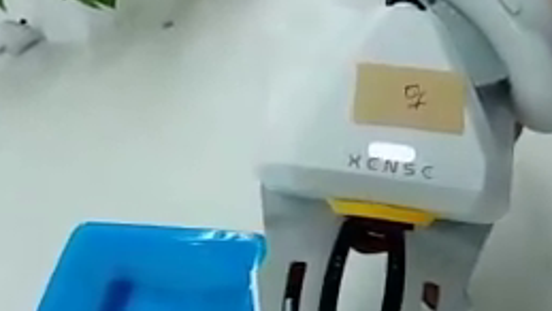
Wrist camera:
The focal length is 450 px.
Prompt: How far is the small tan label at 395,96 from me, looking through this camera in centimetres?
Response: 9.9

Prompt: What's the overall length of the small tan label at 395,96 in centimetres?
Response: 2.4

